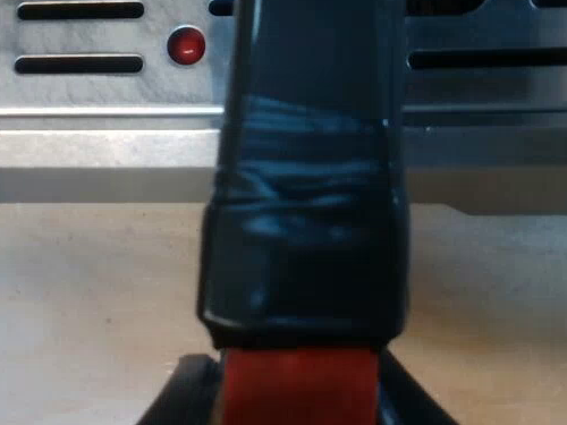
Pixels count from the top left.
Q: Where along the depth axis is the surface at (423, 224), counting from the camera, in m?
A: Approx. 0.240 meters.
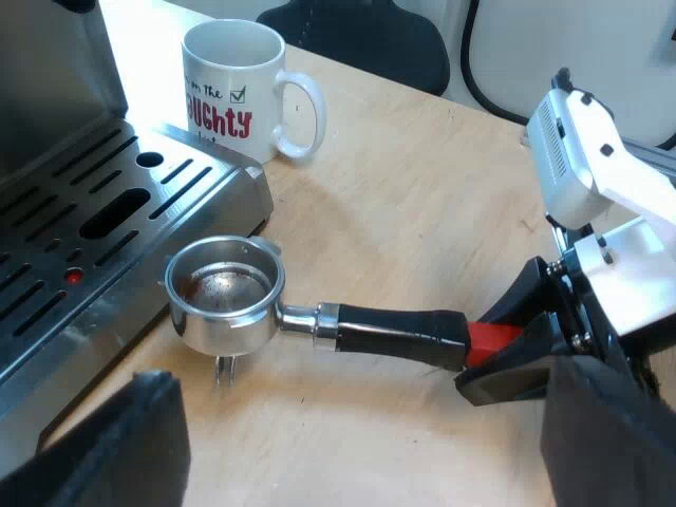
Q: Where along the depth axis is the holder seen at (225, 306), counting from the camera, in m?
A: Approx. 0.347 meters.
